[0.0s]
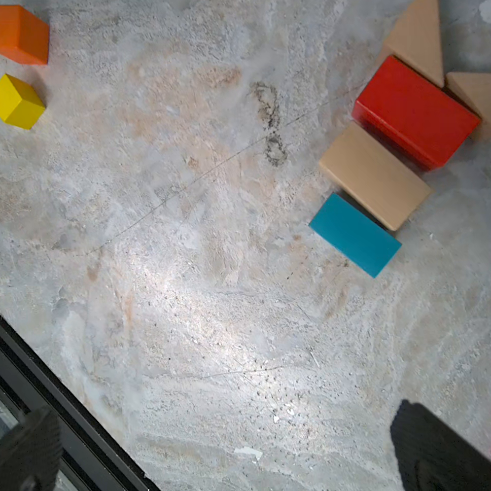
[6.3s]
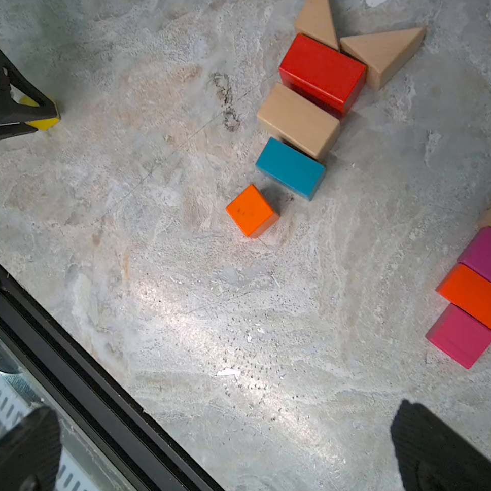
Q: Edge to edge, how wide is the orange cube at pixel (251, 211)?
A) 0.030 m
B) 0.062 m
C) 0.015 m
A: A
